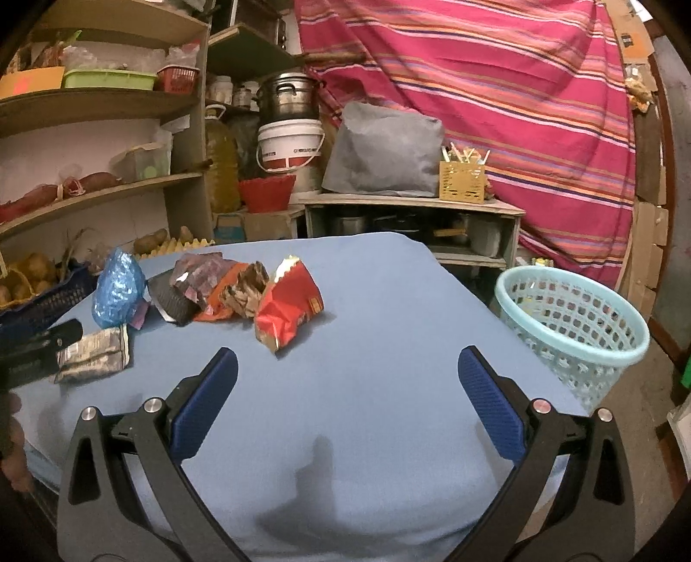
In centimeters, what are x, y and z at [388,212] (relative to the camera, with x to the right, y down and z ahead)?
(16.8, -24.3, 101.5)

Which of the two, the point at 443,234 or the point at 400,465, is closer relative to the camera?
the point at 400,465

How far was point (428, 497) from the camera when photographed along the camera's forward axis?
0.11 m

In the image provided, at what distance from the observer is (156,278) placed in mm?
294

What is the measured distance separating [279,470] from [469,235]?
0.98 meters

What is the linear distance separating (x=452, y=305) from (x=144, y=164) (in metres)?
0.92

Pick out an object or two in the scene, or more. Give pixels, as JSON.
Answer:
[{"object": "pale teal mesh basket", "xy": [570, 328]}]

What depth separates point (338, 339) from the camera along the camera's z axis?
0.846 ft

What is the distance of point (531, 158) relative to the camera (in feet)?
2.94

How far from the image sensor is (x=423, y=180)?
85.1 centimetres

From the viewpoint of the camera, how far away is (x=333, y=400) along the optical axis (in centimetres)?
18.5

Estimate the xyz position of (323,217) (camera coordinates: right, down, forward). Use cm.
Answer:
(-8.4, -22.2, 101.3)

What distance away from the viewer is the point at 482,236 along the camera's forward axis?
86.1cm

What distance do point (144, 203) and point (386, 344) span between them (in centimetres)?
106.5

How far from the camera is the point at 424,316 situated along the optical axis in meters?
0.29

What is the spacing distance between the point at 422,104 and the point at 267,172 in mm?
753

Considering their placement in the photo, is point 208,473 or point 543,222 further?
point 543,222
